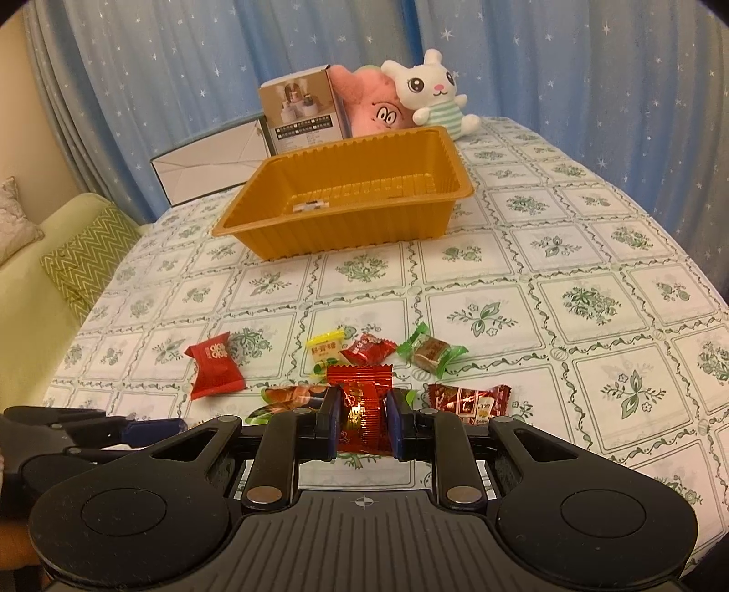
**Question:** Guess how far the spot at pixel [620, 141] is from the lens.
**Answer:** 58.9cm.

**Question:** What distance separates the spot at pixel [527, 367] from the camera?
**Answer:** 21.2cm.

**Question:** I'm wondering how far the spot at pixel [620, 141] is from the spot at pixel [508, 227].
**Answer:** 65.3cm.

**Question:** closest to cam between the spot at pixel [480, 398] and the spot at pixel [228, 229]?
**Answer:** The spot at pixel [480, 398].

